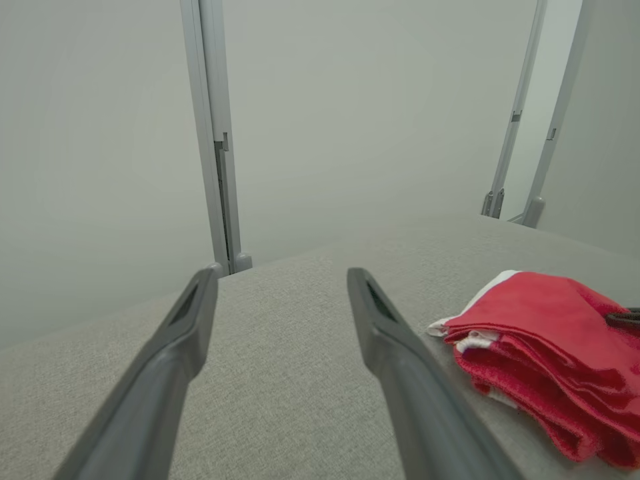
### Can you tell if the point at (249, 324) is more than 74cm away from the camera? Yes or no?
No

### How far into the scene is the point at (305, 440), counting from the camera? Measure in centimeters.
Close to 20.3cm.

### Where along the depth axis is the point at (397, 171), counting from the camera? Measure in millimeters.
Depth: 932mm.

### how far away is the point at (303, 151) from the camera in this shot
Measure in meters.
That's 0.735m.

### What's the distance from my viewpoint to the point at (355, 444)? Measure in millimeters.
Looks like 203mm.

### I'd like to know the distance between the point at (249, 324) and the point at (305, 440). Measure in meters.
Just about 0.129m.

